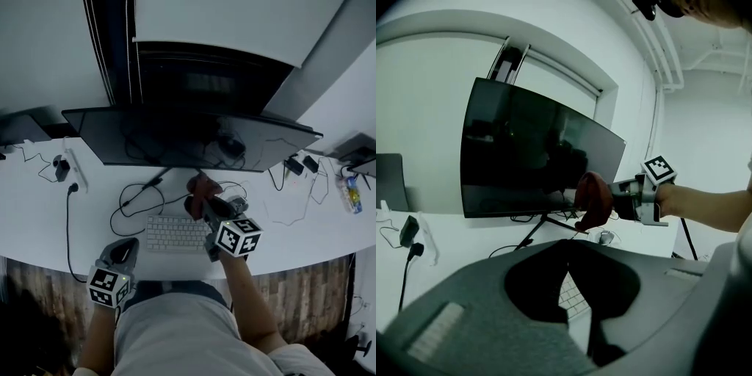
Tell me the distance from the viewpoint to the spot at pixel (557, 127).
Answer:
I'd say 29.8 cm.
Determine whether the monitor at (530, 154) is located at a distance greater than 14 cm from the camera. Return a boolean.
Answer:
True
Which is farther out, the spot at pixel (478, 203) or the spot at pixel (537, 239)?
Answer:
The more distant is the spot at pixel (537, 239).
